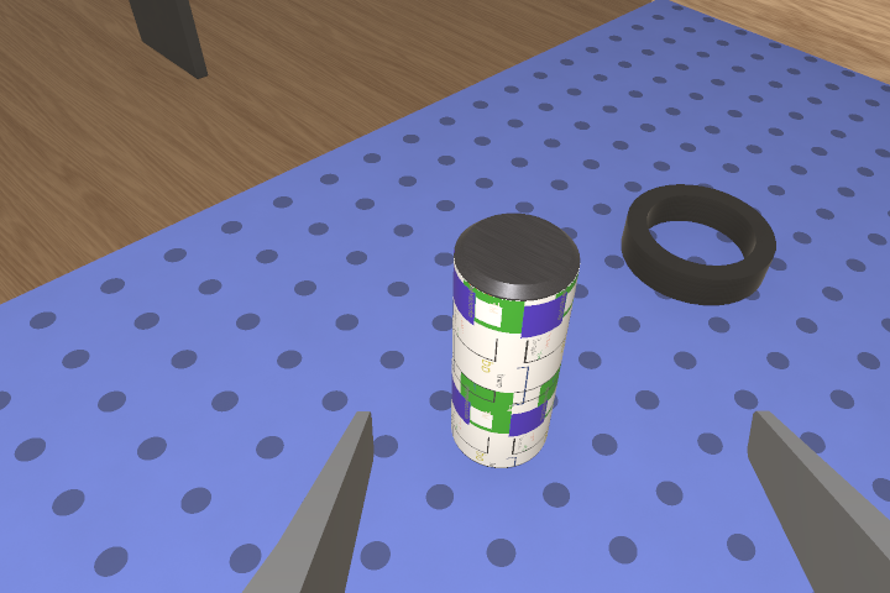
| the roll of tape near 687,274 left or right of hand | right |
| claw alignment to point 108,573 (cm; count right and down as positive) | (-18.7, +16.2) |
| the can offset from gripper (L/R) (cm; positive means right) | -0.6 |
| point 270,194 fingertip range (cm) | 44.0 |
| point 152,470 lateral side vs the fingertips | left |
